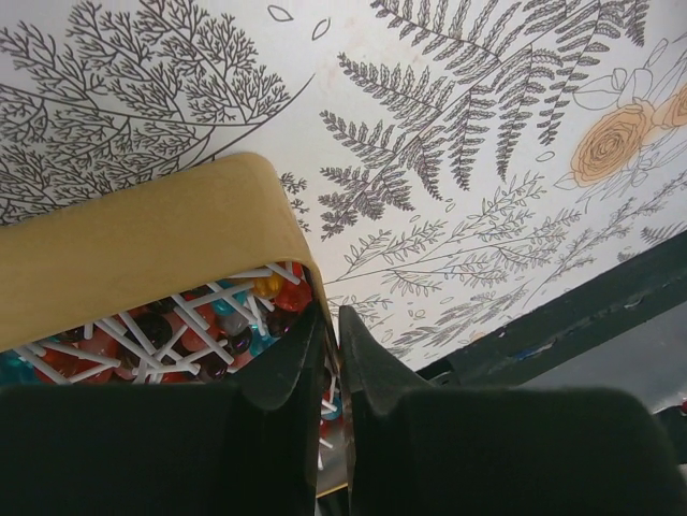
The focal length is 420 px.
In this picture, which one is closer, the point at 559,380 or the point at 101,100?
the point at 101,100

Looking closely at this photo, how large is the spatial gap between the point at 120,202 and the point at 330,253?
0.084 meters

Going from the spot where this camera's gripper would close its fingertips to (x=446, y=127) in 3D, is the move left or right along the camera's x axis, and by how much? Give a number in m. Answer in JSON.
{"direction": "right", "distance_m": 0.042}

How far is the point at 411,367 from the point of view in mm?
276

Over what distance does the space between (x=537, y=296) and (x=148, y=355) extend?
0.746 feet

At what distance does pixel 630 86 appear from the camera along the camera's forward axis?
16.9cm

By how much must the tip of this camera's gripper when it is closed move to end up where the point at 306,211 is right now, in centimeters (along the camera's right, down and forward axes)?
(-0.9, -3.7, 1.0)

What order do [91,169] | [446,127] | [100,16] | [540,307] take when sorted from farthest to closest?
[540,307], [446,127], [91,169], [100,16]

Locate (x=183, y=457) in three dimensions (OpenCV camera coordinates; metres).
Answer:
(-0.011, 0.015, 0.031)

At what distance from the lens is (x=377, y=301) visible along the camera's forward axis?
0.214 m

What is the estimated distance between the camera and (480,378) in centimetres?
32.1

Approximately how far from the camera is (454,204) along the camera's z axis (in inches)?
7.23

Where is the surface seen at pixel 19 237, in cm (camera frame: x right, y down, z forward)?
(-9.3, -0.7, 12.3)

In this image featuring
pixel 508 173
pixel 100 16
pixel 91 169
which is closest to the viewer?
pixel 100 16

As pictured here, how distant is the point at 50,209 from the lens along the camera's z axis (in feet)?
0.420

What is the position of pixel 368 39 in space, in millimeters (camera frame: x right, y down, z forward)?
(10, -65, 123)

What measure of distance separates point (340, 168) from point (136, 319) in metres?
0.088

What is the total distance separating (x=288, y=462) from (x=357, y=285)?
13.8 cm

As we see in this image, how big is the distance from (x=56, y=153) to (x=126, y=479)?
4.65 inches

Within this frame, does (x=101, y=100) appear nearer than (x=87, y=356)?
Yes

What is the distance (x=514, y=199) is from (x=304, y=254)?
0.398 feet

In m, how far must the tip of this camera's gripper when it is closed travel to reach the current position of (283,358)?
0.056

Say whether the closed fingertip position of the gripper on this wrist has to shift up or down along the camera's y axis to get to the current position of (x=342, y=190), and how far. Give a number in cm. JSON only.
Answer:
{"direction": "up", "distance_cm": 4.5}

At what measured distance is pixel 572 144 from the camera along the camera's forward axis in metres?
0.181

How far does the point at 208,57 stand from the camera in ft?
0.371

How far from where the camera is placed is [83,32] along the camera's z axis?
0.330 feet
